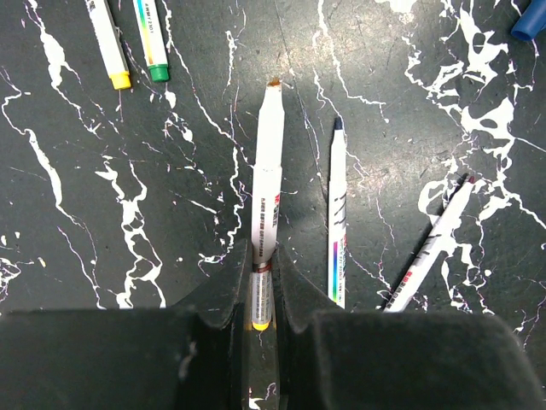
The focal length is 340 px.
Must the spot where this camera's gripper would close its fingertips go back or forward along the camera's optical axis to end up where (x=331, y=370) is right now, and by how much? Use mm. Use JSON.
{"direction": "back", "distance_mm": 112}

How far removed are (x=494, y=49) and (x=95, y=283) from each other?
0.279m

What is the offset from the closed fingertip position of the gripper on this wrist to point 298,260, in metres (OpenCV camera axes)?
(0.022, 0.015, 0.067)

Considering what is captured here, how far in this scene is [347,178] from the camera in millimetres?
197

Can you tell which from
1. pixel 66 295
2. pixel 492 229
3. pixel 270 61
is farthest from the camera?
pixel 66 295

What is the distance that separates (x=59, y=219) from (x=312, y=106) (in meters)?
0.177

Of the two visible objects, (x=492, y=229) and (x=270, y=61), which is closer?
(x=270, y=61)

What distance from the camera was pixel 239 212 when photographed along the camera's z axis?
0.208 meters

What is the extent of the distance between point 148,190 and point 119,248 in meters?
0.048

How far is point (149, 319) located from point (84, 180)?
20.3 centimetres

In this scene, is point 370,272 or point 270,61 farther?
point 370,272

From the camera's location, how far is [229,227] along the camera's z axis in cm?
21.2

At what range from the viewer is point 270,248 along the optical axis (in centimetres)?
14.0

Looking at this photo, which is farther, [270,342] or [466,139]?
[270,342]

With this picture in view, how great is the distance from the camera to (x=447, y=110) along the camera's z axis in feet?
0.597

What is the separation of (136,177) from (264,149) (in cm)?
11.9

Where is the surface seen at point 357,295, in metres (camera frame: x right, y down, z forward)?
(0.061, 0.058, 0.222)

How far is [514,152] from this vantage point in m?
0.187

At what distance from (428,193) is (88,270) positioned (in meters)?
0.227

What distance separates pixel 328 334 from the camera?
0.127 feet

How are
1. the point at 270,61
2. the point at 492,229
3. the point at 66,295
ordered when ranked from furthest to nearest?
the point at 66,295 → the point at 492,229 → the point at 270,61

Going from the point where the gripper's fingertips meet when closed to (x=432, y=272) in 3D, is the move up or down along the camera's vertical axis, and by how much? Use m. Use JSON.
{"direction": "down", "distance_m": 0.023}

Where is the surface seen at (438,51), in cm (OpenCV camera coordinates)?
(8.9, -8.1, 17.3)

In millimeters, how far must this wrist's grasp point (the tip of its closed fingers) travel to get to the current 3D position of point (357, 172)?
82

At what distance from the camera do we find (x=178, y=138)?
196 millimetres

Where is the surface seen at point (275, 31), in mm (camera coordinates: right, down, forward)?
(4, -92, 174)

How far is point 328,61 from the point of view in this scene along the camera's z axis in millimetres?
178
